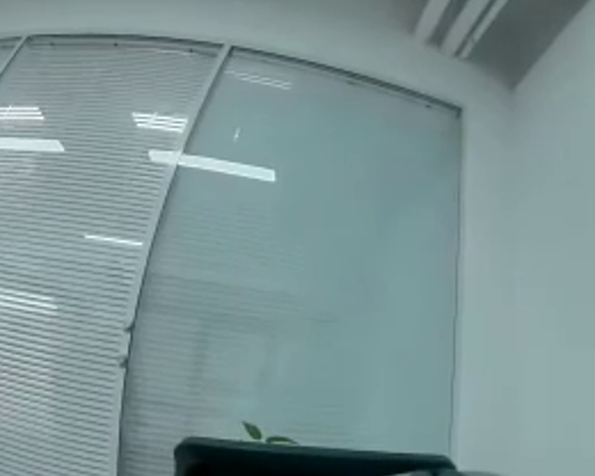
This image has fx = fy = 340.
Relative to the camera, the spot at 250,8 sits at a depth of 156.8 centimetres.
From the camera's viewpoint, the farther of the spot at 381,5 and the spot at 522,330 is the spot at 381,5.
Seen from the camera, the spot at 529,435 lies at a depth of 83.5 centimetres.
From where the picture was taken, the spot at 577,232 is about 88.2 centimetres away.
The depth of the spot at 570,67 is 109.6 centimetres.
